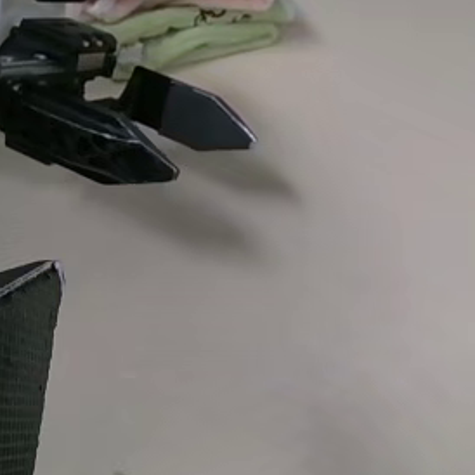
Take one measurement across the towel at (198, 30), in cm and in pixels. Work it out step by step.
Physical size: about 3.9 cm
Opposite edges: (193, 7), (205, 60)
Size in pixels = sqrt((205 - 193)^2 + (60 - 7)^2) = 54 px
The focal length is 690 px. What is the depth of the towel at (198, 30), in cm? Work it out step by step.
Distance = focal length * physical size / size in pixels = 690 * 3.9 / 54 = 49.8 cm
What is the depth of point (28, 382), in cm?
8.6
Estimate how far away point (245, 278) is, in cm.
32.9
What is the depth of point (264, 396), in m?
0.28
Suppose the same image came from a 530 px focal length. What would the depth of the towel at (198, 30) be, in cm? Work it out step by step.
Distance = focal length * physical size / size in pixels = 530 * 3.9 / 54 = 38.3 cm
